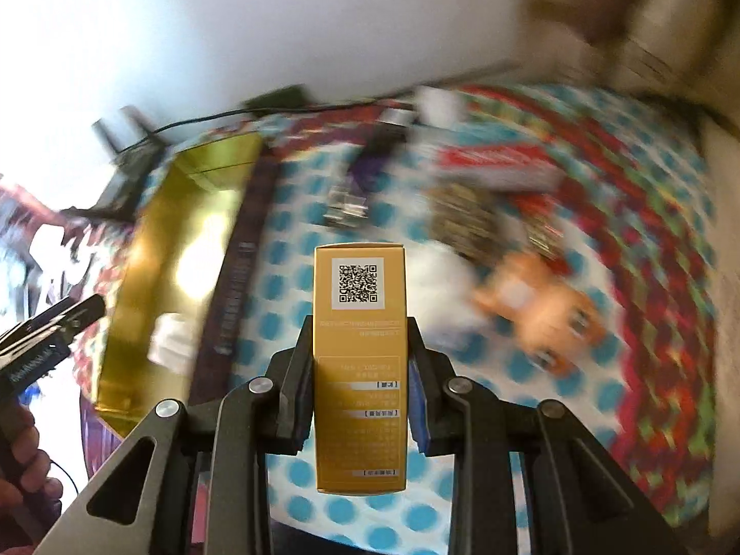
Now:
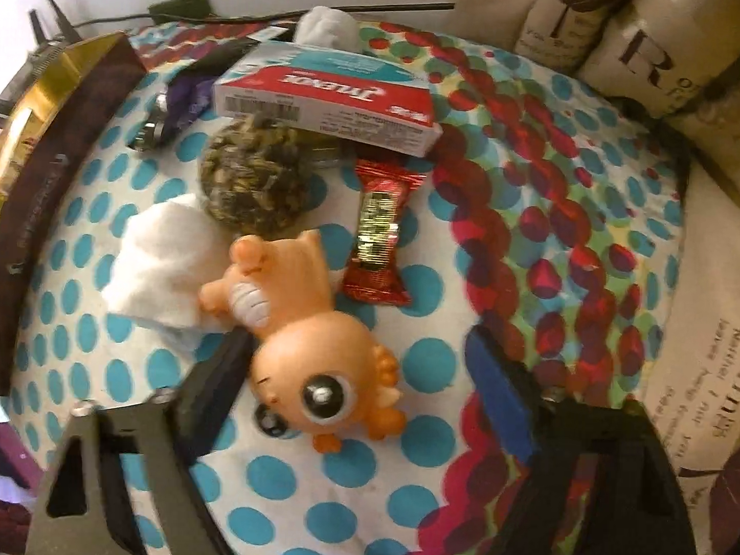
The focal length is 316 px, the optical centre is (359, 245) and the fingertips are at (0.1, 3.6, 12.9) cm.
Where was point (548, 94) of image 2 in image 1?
[593, 110]
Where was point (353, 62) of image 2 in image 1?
[481, 132]
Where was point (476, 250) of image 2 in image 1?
[593, 232]
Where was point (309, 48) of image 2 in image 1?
[452, 128]
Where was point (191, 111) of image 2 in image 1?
[367, 188]
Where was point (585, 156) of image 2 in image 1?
[628, 146]
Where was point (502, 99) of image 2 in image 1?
[569, 126]
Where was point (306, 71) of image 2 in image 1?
[467, 147]
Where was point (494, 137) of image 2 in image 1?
[576, 157]
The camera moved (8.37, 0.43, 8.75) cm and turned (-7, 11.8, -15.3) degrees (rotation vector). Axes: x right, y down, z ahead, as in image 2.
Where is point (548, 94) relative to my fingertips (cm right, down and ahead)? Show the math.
Same point in image 1: (593, 110)
Lens distortion: too large to triangulate
Depth ≈ 19.3 cm
Right of the camera ≈ 14.7 cm
Down from the camera ≈ -11.8 cm
From the fingertips = (right, down, depth) - fingertips = (14.7, -11.8, 19.3) - (0.1, 3.6, 12.9) = (14.6, -15.4, 6.4) cm
Between the fingers? no
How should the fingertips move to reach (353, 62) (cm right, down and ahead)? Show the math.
Same point in image 1: (481, 132)
Lens distortion: too large to triangulate
Depth ≈ 15.4 cm
Right of the camera ≈ -0.4 cm
Down from the camera ≈ -10.2 cm
From the fingertips = (right, down, depth) - fingertips = (-0.4, -10.2, 15.4) - (0.1, 3.6, 12.9) = (-0.5, -13.8, 2.5) cm
Between the fingers? no
